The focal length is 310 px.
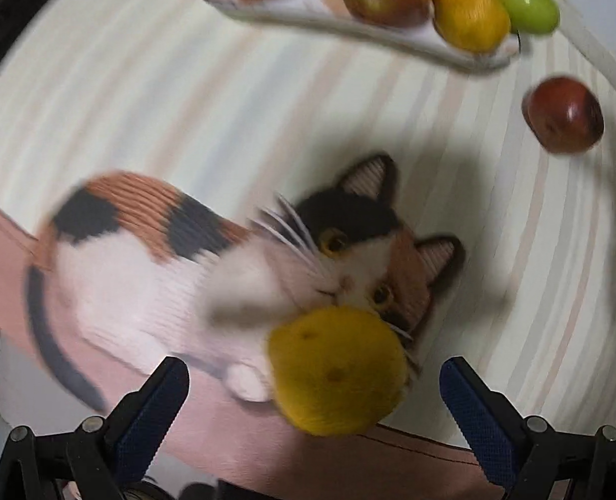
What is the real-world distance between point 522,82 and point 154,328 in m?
0.343

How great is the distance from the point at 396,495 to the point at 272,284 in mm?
179

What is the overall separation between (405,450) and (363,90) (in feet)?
0.786

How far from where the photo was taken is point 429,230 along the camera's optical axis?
6.91 inches

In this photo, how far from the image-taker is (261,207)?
0.168m

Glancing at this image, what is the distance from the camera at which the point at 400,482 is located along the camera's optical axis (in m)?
0.164

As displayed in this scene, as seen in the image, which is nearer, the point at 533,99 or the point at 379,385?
the point at 379,385

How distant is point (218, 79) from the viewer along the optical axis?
17.1cm

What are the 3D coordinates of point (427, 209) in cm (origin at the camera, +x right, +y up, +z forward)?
(7.2, 2.6, 17.6)

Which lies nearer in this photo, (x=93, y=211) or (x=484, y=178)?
(x=93, y=211)

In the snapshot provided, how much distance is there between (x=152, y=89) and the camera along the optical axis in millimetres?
168

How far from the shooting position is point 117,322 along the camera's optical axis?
157 mm

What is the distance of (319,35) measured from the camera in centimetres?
17.9

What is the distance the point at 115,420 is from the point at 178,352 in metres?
0.100

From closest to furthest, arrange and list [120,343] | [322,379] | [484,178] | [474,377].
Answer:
1. [474,377]
2. [322,379]
3. [120,343]
4. [484,178]

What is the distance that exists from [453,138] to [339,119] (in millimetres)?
79

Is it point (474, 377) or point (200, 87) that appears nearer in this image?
point (474, 377)

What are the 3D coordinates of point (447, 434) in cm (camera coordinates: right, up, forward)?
(9.7, -12.7, 16.9)

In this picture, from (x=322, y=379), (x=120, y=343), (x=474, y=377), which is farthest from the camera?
(x=120, y=343)

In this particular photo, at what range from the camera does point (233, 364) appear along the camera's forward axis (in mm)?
161

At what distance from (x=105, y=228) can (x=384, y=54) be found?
0.219 metres

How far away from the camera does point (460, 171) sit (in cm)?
18.0

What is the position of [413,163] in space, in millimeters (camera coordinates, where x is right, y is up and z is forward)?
(65, 55, 178)
